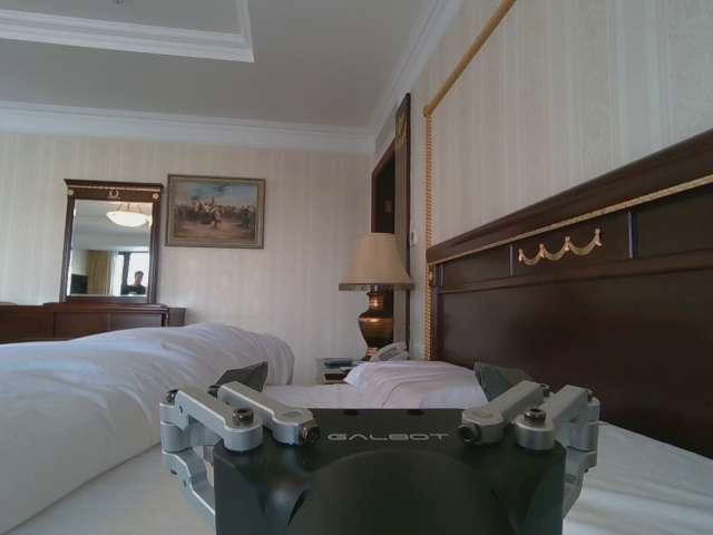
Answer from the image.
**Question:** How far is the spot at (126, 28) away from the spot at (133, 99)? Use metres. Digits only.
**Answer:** 0.8

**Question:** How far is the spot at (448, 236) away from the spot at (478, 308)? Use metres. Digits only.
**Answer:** 0.5

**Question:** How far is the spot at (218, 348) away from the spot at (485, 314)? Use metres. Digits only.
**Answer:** 0.9

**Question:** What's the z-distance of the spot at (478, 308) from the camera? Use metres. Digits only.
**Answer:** 1.6

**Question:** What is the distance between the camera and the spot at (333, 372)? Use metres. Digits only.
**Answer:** 2.1

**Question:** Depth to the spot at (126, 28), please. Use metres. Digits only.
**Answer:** 2.7

